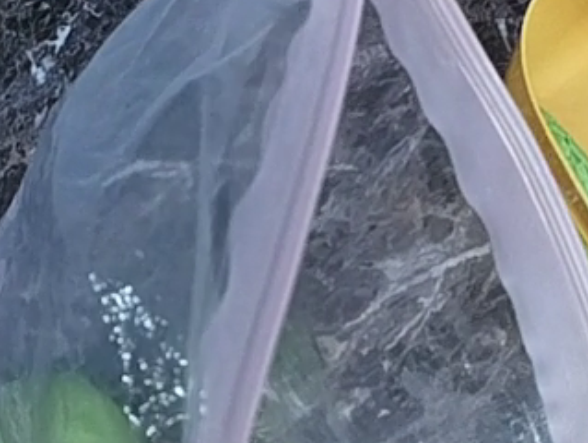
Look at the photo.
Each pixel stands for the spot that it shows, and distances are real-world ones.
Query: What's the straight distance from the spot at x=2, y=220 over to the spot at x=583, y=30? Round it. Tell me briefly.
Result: About 36 cm, straight-line.
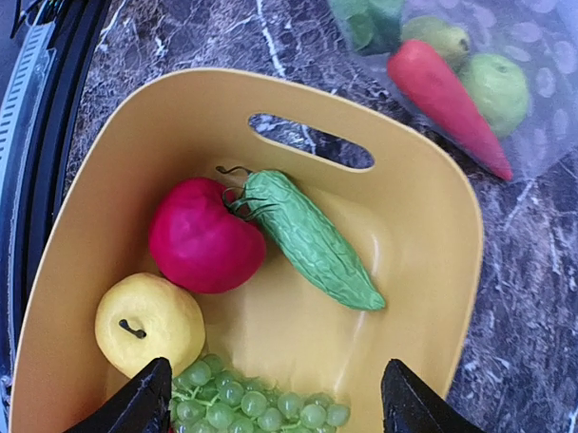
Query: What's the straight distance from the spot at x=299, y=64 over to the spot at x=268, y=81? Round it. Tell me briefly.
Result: About 16 cm, straight-line.
